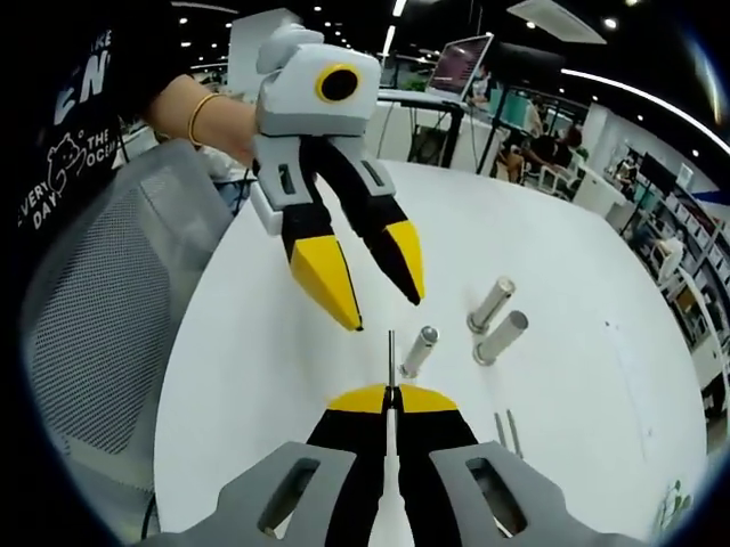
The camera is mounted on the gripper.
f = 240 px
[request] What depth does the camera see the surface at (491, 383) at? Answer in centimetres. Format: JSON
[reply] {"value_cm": 19.0}
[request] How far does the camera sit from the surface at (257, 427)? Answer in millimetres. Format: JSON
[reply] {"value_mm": 140}
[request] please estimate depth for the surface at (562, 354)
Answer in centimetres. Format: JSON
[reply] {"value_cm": 21.5}
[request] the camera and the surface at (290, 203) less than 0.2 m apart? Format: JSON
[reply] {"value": true}
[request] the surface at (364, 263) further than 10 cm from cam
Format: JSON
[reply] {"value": true}
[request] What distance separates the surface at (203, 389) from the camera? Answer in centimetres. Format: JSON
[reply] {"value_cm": 14.8}
